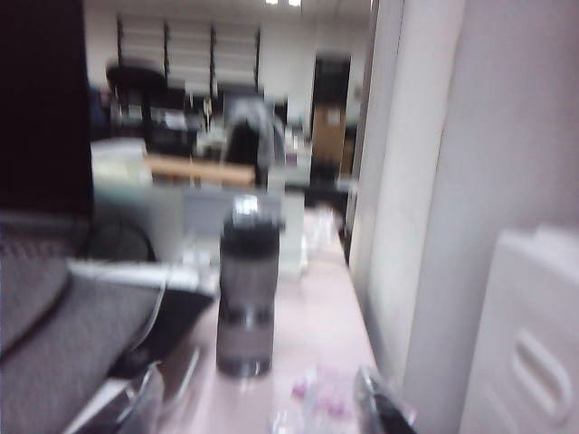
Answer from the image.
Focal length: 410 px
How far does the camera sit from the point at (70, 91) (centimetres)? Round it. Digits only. 53
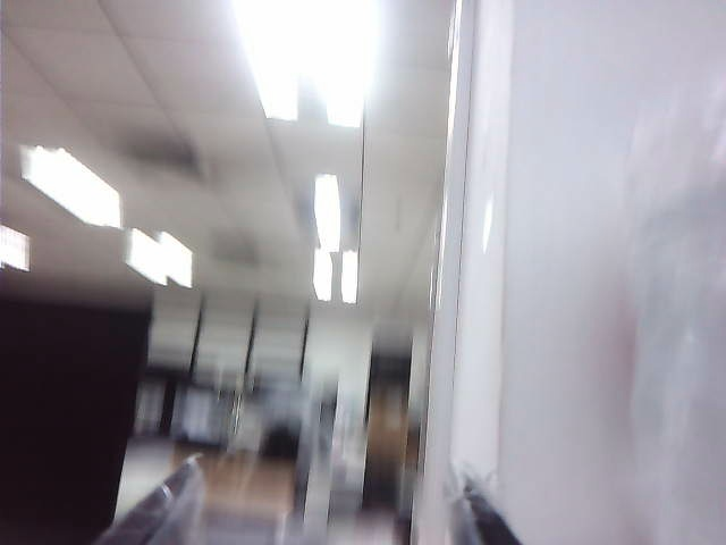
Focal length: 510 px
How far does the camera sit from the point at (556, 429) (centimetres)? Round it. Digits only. 54
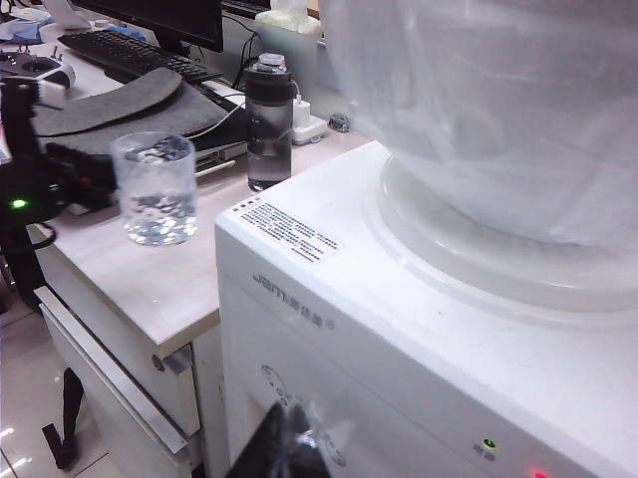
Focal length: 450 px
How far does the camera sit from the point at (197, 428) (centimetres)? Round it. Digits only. 59
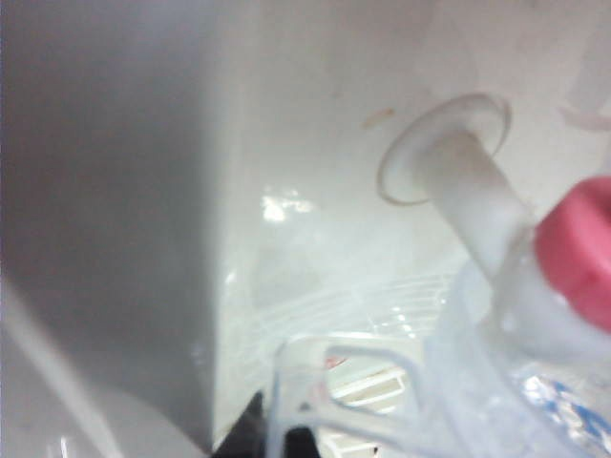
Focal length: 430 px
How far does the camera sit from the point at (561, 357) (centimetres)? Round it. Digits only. 7
